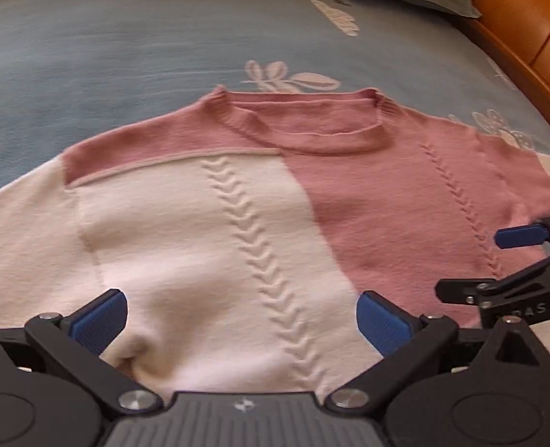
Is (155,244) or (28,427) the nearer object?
(28,427)

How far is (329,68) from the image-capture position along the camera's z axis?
42.8cm

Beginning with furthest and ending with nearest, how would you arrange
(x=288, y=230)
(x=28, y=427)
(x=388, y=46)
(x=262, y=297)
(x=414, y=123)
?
(x=388, y=46)
(x=414, y=123)
(x=288, y=230)
(x=262, y=297)
(x=28, y=427)

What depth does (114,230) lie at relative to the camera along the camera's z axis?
0.703ft

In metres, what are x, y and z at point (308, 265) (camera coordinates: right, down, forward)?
(0.023, 0.029, 0.251)

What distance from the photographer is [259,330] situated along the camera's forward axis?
0.696 feet

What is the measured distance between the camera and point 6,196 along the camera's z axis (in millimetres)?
198

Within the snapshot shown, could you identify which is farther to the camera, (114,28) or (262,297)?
(114,28)

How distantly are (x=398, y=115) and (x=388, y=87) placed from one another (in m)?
0.079

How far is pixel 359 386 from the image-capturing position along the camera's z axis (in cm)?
6.6

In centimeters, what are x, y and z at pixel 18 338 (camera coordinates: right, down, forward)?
(-6.9, 3.3, 7.7)

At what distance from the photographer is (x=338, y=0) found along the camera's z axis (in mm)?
630

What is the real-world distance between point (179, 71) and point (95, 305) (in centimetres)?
29.9

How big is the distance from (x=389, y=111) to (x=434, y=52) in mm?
353

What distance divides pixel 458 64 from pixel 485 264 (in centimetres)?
51.4

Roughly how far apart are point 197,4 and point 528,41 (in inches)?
31.87

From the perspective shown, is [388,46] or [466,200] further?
[388,46]

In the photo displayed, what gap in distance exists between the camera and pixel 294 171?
298 millimetres

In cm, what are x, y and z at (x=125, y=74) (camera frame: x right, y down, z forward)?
(-14.7, -14.9, 31.7)

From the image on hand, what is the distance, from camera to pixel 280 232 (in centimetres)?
26.0

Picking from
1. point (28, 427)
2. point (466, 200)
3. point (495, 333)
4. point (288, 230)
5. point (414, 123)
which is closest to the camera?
point (28, 427)

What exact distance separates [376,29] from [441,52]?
0.169 metres

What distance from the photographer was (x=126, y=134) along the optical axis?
261mm
